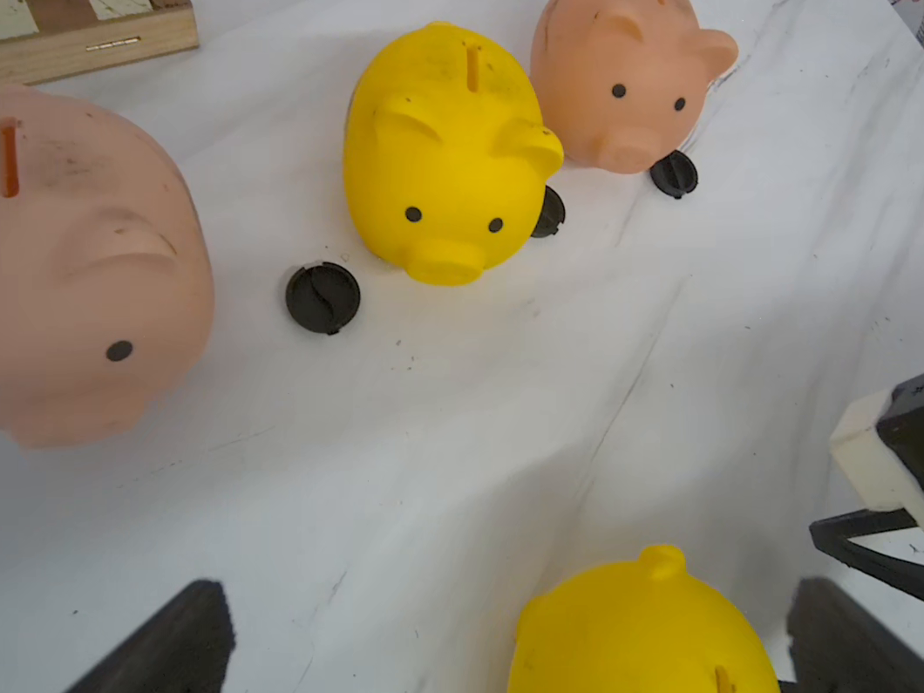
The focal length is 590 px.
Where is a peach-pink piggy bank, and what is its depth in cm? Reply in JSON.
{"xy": [29, 272], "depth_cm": 17.3}
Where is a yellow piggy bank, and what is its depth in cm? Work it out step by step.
Location: (453, 152)
Endpoints: (400, 265), (493, 43)
Size in pixels = √((493 - 400)² + (265 - 43)²) = 241 px
Real size ≈ 10.4 cm
Distance from the camera = focal length × real size / size in pixels = 590 × 10.4 / 241 = 25.5 cm
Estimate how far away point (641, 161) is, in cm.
33.8
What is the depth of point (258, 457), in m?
0.261
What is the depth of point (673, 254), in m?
0.383
